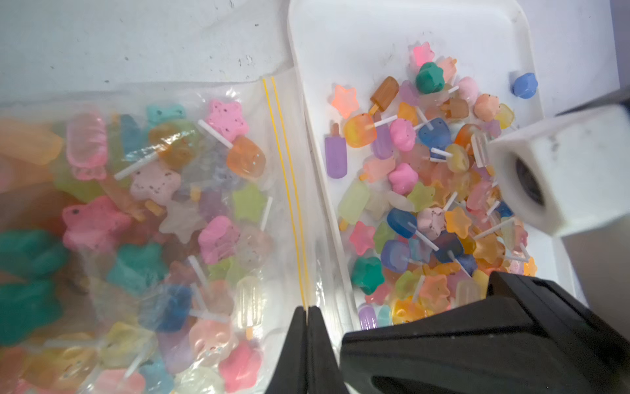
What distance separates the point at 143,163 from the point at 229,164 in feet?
0.128

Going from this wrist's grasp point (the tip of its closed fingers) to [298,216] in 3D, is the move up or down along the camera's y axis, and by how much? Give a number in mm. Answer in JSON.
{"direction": "up", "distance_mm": 37}

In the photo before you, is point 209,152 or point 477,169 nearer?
point 209,152

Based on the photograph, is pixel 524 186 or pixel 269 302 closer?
pixel 524 186

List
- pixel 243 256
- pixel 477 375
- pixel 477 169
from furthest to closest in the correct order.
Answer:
pixel 477 169
pixel 243 256
pixel 477 375

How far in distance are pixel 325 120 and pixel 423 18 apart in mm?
135

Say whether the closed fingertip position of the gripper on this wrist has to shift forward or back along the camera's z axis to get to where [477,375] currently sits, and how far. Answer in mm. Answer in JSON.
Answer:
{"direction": "back", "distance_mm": 19}

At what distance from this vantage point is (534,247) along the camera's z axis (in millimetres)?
240

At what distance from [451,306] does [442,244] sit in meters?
0.041

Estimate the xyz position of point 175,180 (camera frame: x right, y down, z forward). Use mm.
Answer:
(-68, -7, 111)

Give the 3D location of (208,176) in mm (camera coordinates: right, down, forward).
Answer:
(-55, -9, 119)

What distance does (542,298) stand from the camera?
0.100 meters

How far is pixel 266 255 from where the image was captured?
0.457 feet

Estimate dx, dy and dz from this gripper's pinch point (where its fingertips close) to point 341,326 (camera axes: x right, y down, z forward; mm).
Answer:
(21, 37, 62)

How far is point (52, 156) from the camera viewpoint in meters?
0.095

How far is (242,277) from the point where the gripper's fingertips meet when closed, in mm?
52

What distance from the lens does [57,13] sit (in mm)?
108

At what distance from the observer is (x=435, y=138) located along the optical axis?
0.571 feet

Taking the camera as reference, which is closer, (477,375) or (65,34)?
(477,375)

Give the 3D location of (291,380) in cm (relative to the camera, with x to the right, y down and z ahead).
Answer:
(-0.5, 4.7, 5.9)

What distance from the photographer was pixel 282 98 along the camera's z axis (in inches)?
5.78

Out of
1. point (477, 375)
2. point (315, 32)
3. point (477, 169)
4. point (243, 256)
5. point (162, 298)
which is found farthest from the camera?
point (477, 169)

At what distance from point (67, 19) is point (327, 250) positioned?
0.183m

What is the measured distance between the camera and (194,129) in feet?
0.379

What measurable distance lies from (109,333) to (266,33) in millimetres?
175

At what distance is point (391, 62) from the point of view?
0.178 metres

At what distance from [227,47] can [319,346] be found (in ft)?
0.509
